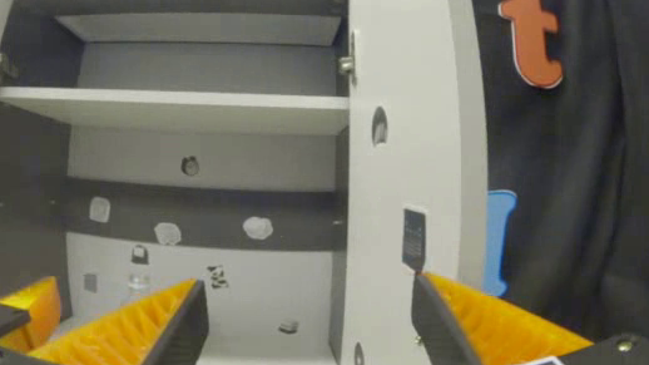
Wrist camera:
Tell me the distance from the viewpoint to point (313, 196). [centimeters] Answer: Around 72 cm
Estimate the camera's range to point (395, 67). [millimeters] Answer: Around 276 mm
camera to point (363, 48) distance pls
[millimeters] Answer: Around 372 mm
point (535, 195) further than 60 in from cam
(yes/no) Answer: No
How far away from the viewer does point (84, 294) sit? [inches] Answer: Around 26 in
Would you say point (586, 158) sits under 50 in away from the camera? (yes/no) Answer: Yes
